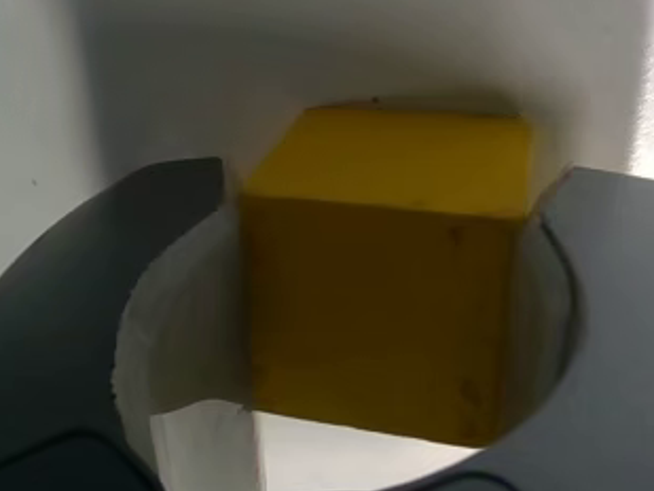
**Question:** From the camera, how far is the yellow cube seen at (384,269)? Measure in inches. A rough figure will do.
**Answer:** 4 in

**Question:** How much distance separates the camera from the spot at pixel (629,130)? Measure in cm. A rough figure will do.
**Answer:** 13 cm

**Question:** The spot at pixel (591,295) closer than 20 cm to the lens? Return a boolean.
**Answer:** true

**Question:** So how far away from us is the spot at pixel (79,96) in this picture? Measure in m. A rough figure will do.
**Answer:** 0.15 m

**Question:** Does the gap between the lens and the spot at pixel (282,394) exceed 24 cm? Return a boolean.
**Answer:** false

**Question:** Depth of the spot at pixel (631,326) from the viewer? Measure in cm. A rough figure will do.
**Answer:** 8 cm

